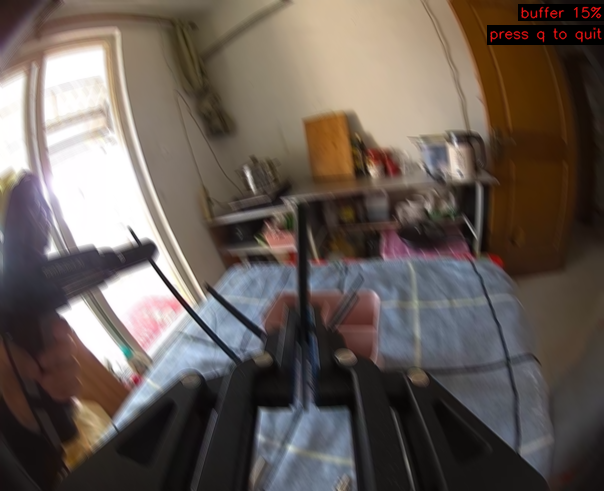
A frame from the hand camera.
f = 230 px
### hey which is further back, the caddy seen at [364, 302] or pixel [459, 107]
Pixel [459, 107].

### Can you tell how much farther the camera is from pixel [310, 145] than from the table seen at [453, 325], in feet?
3.8 feet.

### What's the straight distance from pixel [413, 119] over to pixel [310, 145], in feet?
2.4 feet.

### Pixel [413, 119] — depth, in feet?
3.9 feet.

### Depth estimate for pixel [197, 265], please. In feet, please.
5.0 feet.

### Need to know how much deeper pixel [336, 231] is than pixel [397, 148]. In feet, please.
1.1 feet.

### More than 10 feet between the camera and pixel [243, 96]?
No.

